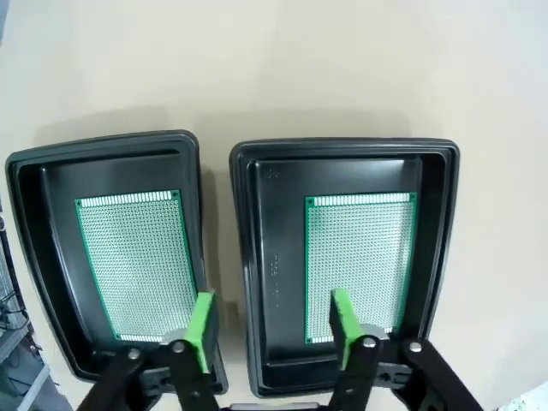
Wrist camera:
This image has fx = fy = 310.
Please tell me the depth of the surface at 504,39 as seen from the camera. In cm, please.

about 17.7 cm

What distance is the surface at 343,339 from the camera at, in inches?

about 4.4 in

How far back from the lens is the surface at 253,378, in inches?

about 8.2 in

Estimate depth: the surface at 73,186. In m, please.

about 0.181 m

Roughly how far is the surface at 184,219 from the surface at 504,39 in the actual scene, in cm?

about 28.7 cm

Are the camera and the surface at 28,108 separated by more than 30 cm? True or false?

false

